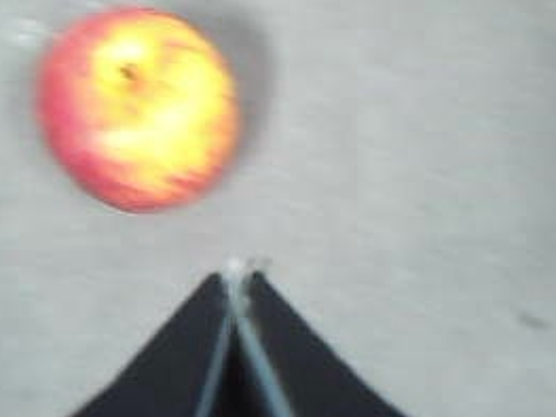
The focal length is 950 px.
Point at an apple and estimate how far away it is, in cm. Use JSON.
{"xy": [140, 109], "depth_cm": 33.8}
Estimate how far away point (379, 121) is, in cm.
38.1
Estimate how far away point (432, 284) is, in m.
0.35
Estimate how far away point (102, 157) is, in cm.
33.9
